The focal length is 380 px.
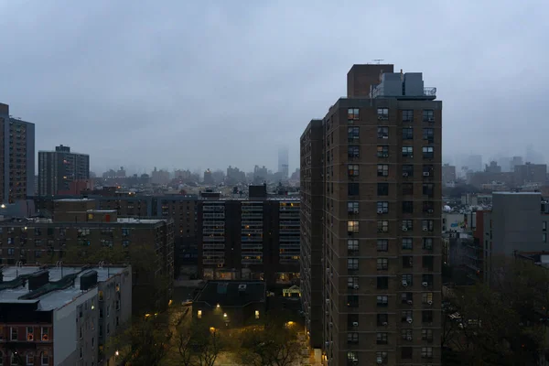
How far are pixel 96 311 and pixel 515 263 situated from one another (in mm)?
43212

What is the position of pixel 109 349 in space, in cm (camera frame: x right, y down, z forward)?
(-1596, 1613, 3706)

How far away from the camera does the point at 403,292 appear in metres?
30.5

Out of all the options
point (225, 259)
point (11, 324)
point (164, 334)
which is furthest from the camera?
point (225, 259)

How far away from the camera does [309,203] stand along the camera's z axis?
43938 mm

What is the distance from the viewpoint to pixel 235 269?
79.0 meters

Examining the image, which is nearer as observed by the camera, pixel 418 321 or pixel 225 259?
pixel 418 321

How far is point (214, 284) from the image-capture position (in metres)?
59.1

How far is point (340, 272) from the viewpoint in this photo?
98.5ft

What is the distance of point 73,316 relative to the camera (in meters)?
32.5

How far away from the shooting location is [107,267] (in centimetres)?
4575

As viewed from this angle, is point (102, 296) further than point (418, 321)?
Yes

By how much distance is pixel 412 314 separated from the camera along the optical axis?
3033cm

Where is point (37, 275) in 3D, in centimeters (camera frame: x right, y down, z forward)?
(-2227, 875, 3612)

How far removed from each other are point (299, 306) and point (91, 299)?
3064cm

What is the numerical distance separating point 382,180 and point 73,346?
1135 inches

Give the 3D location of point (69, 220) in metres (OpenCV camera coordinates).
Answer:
(-30.82, 5.58, 57.81)

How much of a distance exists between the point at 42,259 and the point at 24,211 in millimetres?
31786

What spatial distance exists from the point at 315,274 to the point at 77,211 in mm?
37928

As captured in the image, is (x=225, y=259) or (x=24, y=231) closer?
(x=24, y=231)

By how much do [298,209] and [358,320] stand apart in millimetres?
48905

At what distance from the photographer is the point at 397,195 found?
99.9 feet

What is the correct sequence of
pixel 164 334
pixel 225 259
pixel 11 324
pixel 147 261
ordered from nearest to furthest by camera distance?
1. pixel 11 324
2. pixel 164 334
3. pixel 147 261
4. pixel 225 259
